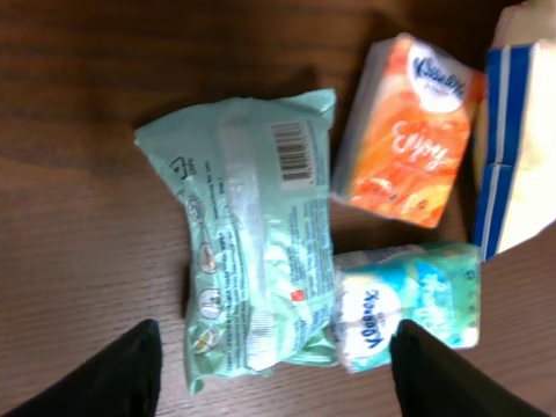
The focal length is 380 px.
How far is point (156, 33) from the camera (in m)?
0.15
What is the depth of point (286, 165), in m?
0.15
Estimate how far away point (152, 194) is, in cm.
16.2
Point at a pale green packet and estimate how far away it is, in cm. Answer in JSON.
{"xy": [236, 151], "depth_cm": 14.1}
